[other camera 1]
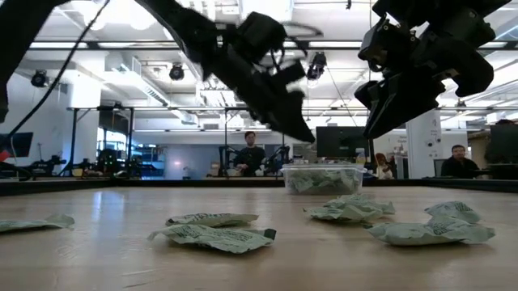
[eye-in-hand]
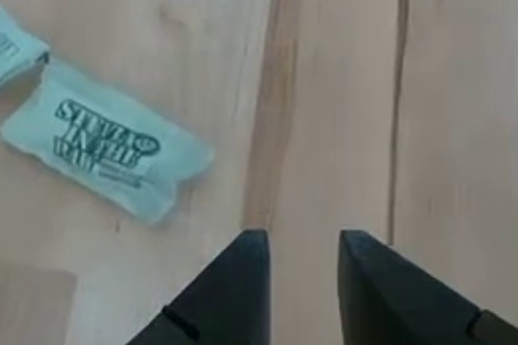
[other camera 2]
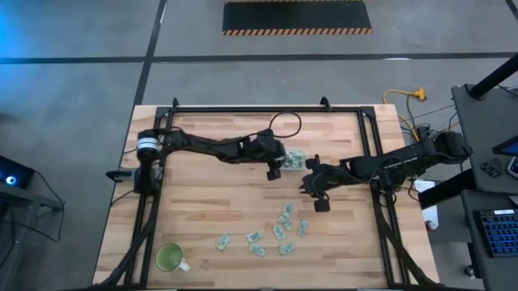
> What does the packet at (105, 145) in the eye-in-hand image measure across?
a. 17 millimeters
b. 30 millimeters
b
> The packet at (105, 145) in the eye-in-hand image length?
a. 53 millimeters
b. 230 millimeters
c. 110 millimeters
a
